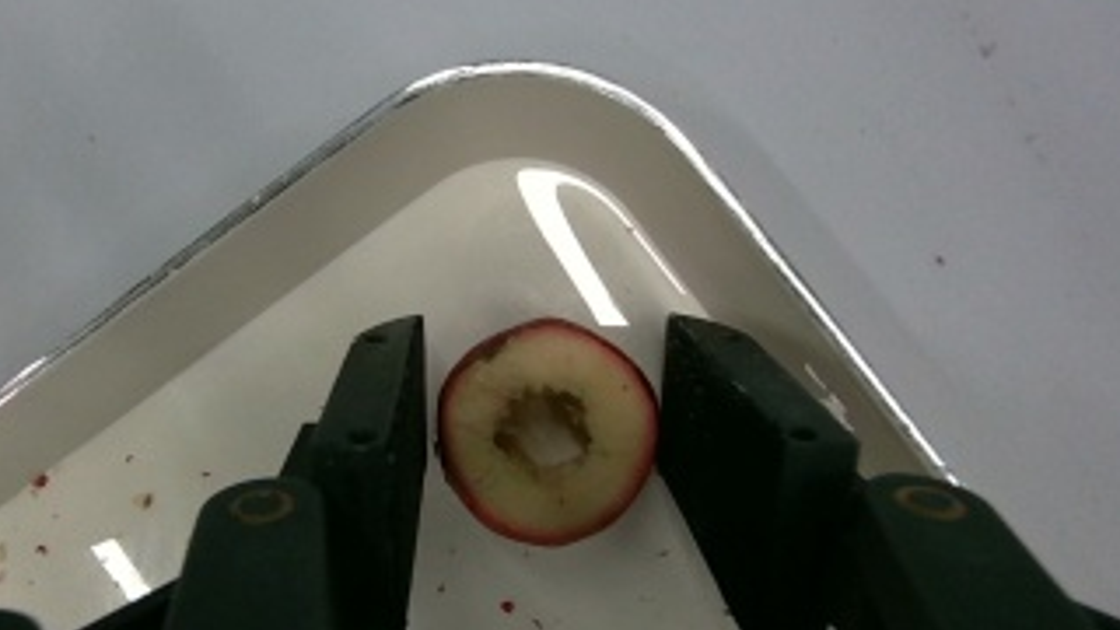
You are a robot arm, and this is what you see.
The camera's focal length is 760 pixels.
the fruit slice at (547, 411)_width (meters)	0.028
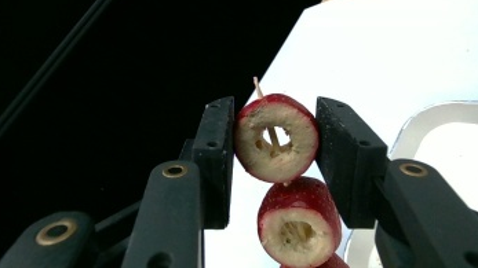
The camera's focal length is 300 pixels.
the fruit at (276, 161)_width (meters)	0.024
